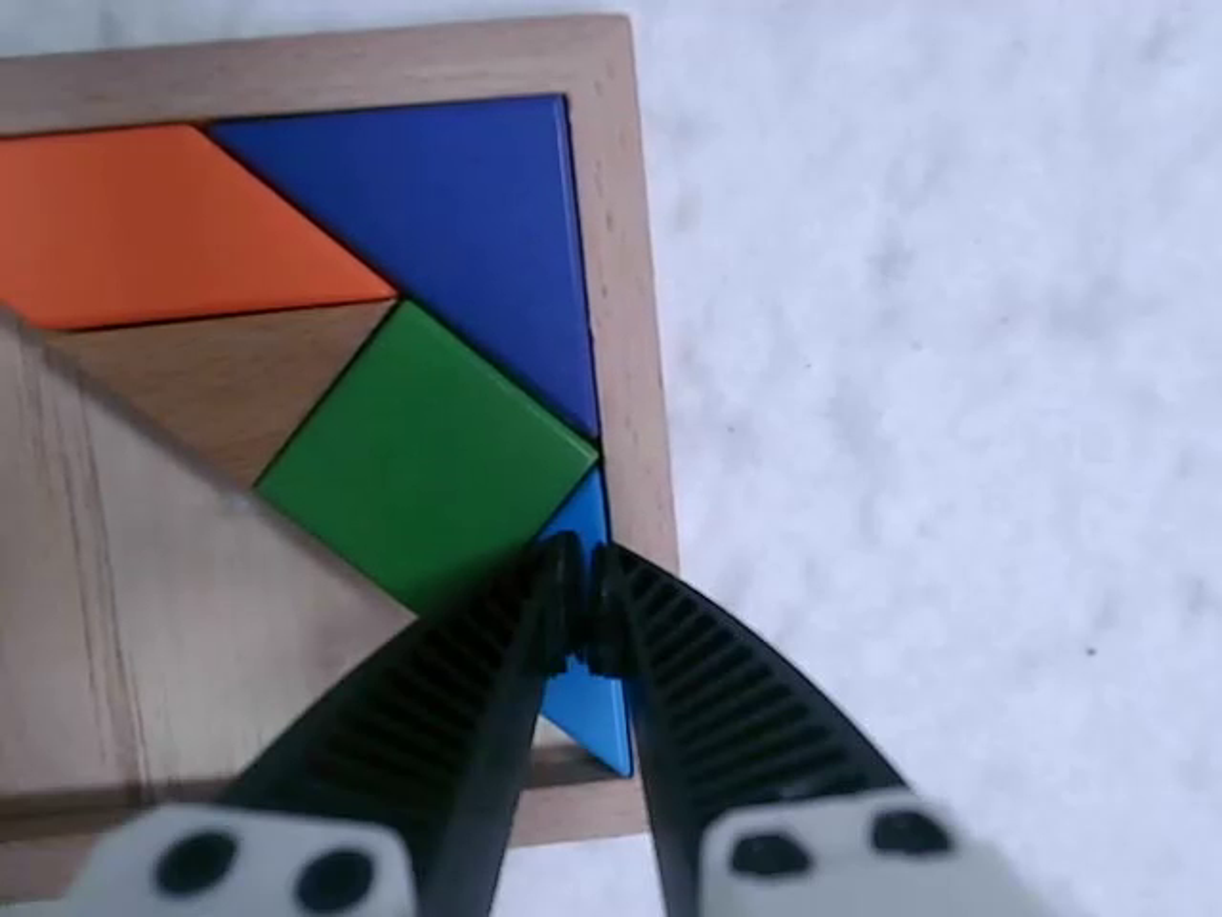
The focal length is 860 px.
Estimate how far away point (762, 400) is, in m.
0.140
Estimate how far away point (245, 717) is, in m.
0.138
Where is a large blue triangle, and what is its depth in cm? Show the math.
Pixel: (457, 213)
Opposite edges: (399, 289), (555, 96)
Span in the image = √((555 - 399)² + (289 - 96)²) = 248 px
True span ≈ 3.6 cm
Distance = focal length × true span / span in the image = 860 × 3.6 / 248 = 12.5 cm
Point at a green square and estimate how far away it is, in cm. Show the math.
Pixel: (428, 470)
Opposite edges: (353, 564), (503, 376)
Span in the image = √((503 - 353)² + (564 - 376)²) = 241 px
True span ≈ 3.7 cm
Distance = focal length × true span / span in the image = 860 × 3.7 / 241 = 13.2 cm
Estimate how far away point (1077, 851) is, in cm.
15.0
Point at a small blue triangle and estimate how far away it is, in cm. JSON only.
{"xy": [594, 696], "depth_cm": 13.6}
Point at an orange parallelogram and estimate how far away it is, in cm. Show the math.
Pixel: (155, 220)
Opposite edges: (181, 125), (199, 317)
Span in the image = √((199 - 181)² + (317 - 125)²) = 193 px
True span ≈ 2.6 cm
Distance = focal length × true span / span in the image = 860 × 2.6 / 193 = 11.6 cm
